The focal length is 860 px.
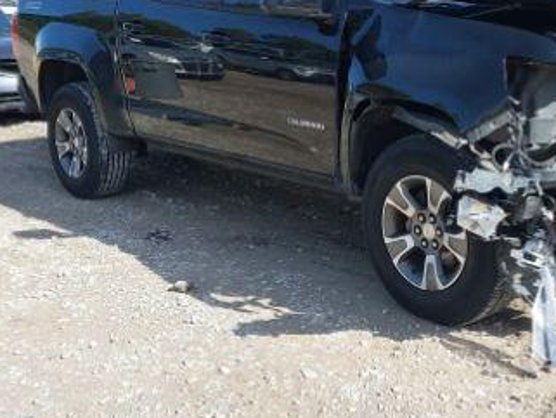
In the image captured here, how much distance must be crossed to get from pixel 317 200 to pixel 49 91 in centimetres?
239

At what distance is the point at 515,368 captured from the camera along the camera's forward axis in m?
3.51

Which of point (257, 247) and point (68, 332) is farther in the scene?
point (257, 247)

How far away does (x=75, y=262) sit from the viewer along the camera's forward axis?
5.17 m

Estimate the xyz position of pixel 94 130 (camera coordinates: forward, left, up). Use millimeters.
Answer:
(6384, 1312, 568)

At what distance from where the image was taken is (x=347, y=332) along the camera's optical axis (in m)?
3.94

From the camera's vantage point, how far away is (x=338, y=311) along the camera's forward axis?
418 cm

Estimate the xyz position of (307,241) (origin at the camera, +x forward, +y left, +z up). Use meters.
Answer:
(5.35, -0.18, -0.20)

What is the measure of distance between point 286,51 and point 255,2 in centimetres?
51

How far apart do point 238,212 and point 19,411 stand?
2863 millimetres

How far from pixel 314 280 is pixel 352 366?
41.9 inches

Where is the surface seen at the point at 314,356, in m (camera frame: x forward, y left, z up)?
(3.73, -0.16, -0.62)

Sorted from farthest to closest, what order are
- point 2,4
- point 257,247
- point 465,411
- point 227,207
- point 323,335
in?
point 2,4 → point 227,207 → point 257,247 → point 323,335 → point 465,411

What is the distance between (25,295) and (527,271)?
8.58 ft

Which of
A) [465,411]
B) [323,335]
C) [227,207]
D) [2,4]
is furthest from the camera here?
[2,4]

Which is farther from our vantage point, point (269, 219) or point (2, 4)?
point (2, 4)

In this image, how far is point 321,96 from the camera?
442cm

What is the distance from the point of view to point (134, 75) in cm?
596

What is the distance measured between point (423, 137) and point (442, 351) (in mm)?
929

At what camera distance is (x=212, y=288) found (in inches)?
182

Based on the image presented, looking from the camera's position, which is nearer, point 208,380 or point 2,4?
point 208,380

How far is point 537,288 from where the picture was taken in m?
3.46

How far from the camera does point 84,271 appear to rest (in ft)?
16.4
